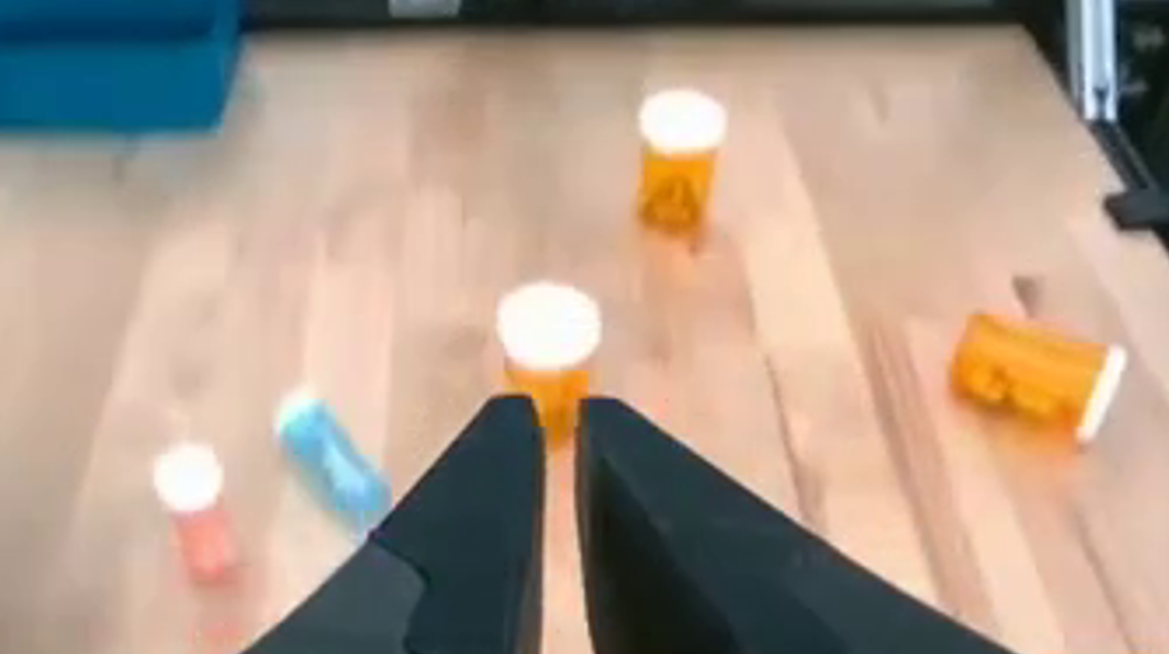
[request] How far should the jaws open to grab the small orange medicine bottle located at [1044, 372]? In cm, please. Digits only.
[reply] 4.4
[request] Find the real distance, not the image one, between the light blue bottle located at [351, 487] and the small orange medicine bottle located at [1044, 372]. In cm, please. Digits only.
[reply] 32.0
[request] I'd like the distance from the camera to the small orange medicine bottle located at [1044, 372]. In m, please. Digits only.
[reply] 0.517
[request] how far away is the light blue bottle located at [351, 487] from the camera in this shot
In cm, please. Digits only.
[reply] 49.9
